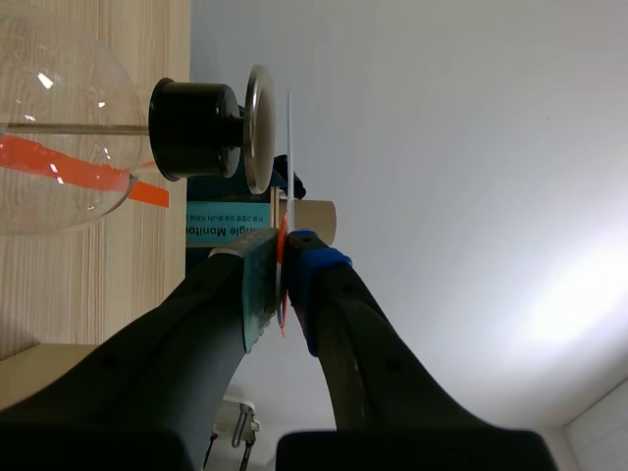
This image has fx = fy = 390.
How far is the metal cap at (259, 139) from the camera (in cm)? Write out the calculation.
True span ≈ 4.7 cm
Edges: (259, 65), (259, 193)
Span in the image = 193 − 65 = 128 px
Distance = focal length × true span / span in the image = 390 × 4.7 / 128 = 14.3 cm
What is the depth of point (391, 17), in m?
0.794
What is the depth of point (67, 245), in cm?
26.3
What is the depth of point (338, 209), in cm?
117.0
